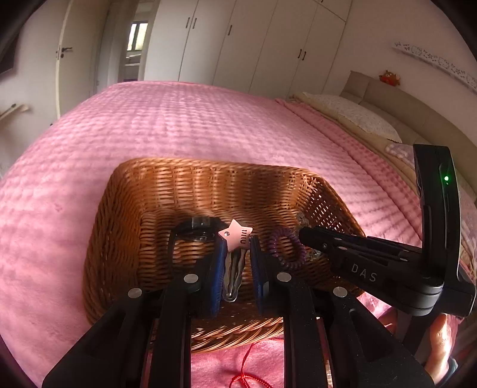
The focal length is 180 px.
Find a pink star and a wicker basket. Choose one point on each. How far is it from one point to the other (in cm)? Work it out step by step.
Pink star: pixel (236, 235), depth ≈ 12.3 cm
Wicker basket: pixel (125, 191), depth ≈ 16.7 cm
Offset in the image plane ≈ 12.2 cm
Depth offset = 16.7 − 12.3 = 4.4 cm
Distance = √(offset in the image plane² + depth offset²) = √(12.2² + 4.4²) = 13.0 cm
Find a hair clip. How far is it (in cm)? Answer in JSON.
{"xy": [234, 268], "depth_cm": 11.7}
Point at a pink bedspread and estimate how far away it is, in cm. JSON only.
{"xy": [178, 119], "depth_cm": 44.9}
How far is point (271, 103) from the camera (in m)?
1.025
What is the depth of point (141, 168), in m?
0.187
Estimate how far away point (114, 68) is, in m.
2.158
